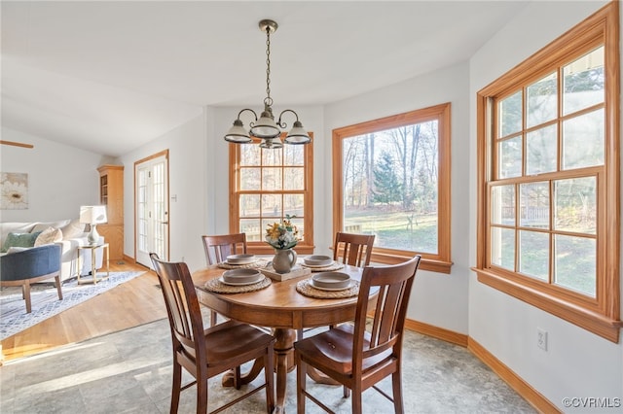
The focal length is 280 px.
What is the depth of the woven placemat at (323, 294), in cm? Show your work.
Opposite edges: (295, 288), (358, 290)
Real size ≈ 33.1 cm
Size in pixels = √((358 − 295)² + (290 − 288)²) = 63 px
Depth = focal length × real size ÷ size in pixels = 280 × 33.1 ÷ 63 = 147.1 cm
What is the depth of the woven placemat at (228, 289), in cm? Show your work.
Opposite edges: (204, 286), (271, 284)
Real size ≈ 36.8 cm
Size in pixels = √((271 − 204)² + (286 − 284)²) = 67 px
Depth = focal length × real size ÷ size in pixels = 280 × 36.8 ÷ 67 = 153.8 cm
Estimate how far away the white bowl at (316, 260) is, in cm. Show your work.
Opposite edges: (303, 261), (333, 260)
Real size ≈ 22.3 cm
Size in pixels = √((333 − 303)² + (261 − 260)²) = 30 px
Depth = focal length × real size ÷ size in pixels = 280 × 22.3 ÷ 30 = 208.1 cm
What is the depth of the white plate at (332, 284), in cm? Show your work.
Opposite edges: (309, 283), (355, 283)
Real size ≈ 24.6 cm
Size in pixels = 355 − 309 = 46 px
Depth = focal length × real size ÷ size in pixels = 280 × 24.6 ÷ 46 = 149.7 cm
